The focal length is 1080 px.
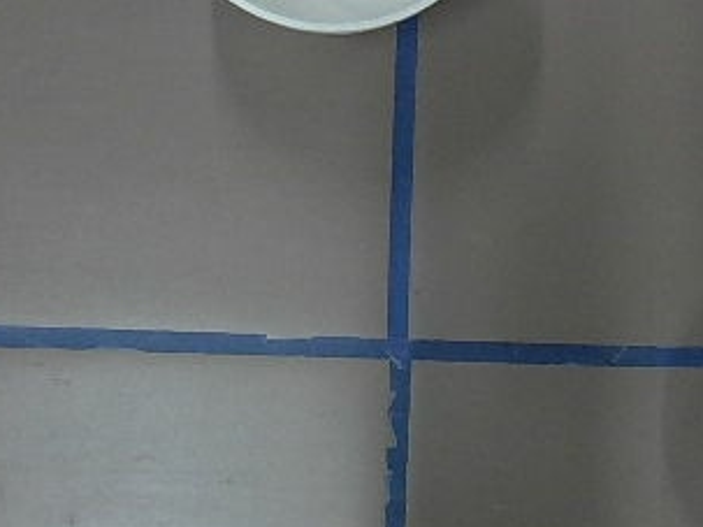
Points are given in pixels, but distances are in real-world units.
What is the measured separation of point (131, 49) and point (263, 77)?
2.44 inches

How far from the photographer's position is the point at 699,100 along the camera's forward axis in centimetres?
50.8

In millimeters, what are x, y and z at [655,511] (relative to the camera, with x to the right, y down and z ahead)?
(145, 118, 503)

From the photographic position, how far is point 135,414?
502 mm

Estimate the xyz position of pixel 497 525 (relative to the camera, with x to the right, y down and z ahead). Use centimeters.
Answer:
(6.9, 12.4, 50.2)

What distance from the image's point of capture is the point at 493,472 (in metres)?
0.503

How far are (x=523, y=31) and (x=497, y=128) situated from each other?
0.047 meters

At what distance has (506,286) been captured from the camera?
505 millimetres

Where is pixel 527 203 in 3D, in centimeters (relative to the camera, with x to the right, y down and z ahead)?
(8.3, -2.8, 50.6)

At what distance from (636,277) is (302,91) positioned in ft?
0.588

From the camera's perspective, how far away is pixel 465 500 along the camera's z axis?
50.2cm

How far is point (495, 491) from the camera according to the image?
0.502m

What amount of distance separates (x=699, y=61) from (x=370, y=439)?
0.236m

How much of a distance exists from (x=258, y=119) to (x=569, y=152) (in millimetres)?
146

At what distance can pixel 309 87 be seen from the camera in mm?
507

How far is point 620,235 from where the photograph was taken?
506 mm

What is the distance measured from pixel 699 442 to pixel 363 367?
0.164m

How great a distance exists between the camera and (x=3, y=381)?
503 mm
